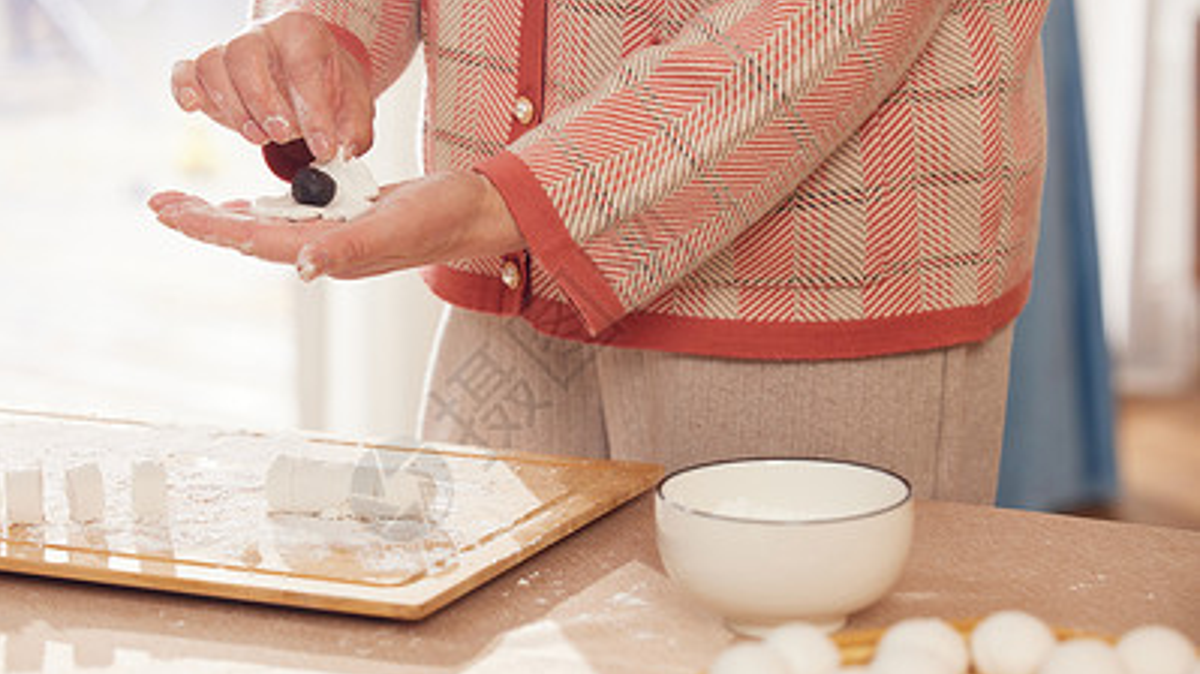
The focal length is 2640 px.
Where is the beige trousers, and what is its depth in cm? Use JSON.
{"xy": [723, 404], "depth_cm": 157.1}
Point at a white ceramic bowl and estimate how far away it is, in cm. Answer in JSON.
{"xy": [783, 537], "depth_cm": 121.3}
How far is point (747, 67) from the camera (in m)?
1.429
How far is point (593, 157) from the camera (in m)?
1.436
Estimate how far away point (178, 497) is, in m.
1.438
